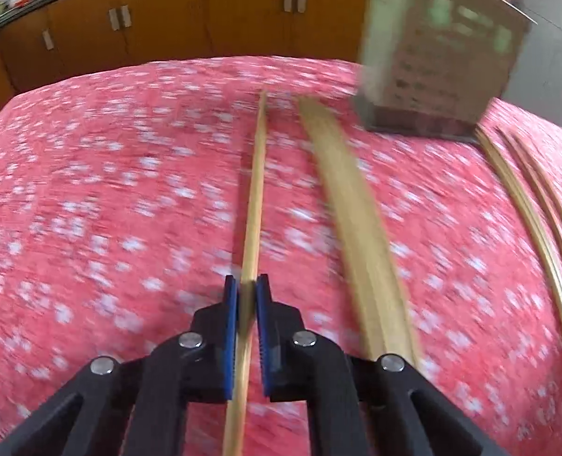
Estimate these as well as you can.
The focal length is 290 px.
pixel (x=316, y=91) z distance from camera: 9.2 inches
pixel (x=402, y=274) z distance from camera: 5.4 inches
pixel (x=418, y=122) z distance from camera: 7.8 inches
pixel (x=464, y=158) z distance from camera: 8.0 inches
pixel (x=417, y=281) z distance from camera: 5.3 inches
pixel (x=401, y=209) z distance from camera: 6.4 inches
